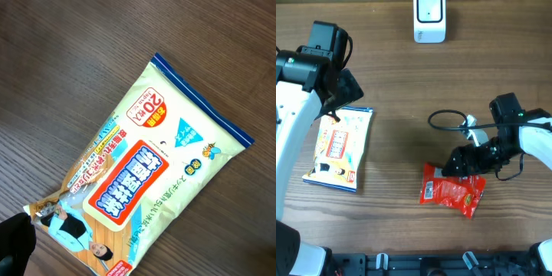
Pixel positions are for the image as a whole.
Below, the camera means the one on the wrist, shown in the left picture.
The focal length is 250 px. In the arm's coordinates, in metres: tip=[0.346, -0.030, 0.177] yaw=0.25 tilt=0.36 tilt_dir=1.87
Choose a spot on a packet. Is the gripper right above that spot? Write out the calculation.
Packet: at (151, 165)
Going straight down, the gripper lands at: (159, 156)
Gap right in the picture: about -0.009 m
Gap up in the picture: about -0.009 m
Picture right, in the arm's axes = (cos(yaw), sin(yaw)) = (cos(0.25), sin(0.25)) = (0.969, 0.247)
Picture up, in the arm's axes = (-sin(yaw), cos(yaw)) = (-0.247, 0.969)
Move = gap right * picture right + gap up * picture up = -0.009 * (0.969, 0.247) + (-0.009) * (-0.247, 0.969) = (-0.006, -0.011) m
New position = tip + move = (0.346, -0.030) + (-0.006, -0.011) = (0.340, -0.041) m
Length of the move = sqrt((-0.006)^2 + (-0.011)^2) = 0.013 m
Lined up (within 0.02 m)? 0.013 < 0.02, so yes
